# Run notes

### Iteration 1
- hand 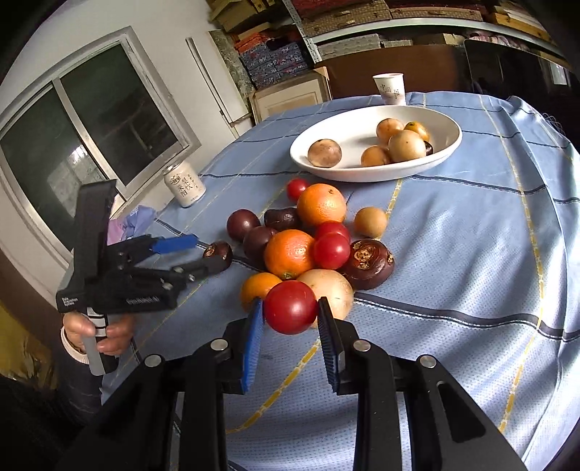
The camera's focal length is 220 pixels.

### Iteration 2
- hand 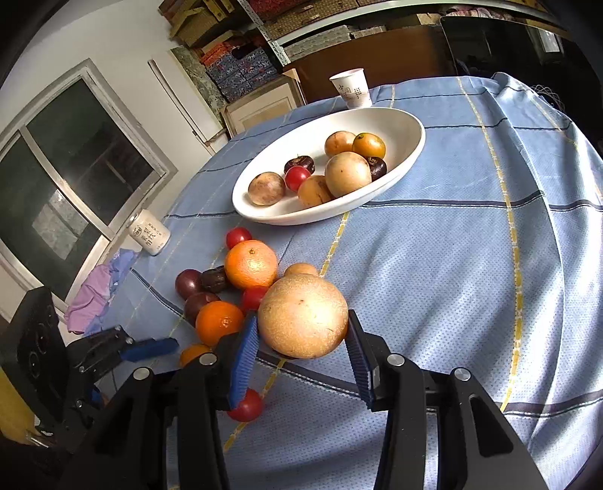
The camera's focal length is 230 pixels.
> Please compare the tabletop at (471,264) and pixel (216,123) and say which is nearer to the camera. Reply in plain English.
Should be the tabletop at (471,264).
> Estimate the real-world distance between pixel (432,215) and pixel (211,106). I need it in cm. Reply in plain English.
They're about 179.4 centimetres apart.
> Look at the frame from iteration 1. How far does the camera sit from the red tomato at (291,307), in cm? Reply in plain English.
It's 11.2 centimetres away.
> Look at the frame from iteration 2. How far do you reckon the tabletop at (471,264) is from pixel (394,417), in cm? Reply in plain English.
It's about 13.4 centimetres.
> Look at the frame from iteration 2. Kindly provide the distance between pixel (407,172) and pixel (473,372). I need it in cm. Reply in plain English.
Around 20.3 centimetres, point to point.
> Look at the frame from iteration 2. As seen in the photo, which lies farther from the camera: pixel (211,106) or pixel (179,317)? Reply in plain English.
Pixel (211,106).
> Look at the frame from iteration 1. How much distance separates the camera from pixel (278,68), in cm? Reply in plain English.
That's 125.1 centimetres.
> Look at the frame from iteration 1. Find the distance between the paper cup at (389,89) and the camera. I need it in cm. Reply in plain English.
37.2 centimetres or so.
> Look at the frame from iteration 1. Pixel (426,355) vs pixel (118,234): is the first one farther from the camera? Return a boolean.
false
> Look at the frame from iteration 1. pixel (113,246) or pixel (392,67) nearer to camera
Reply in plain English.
Pixel (113,246).
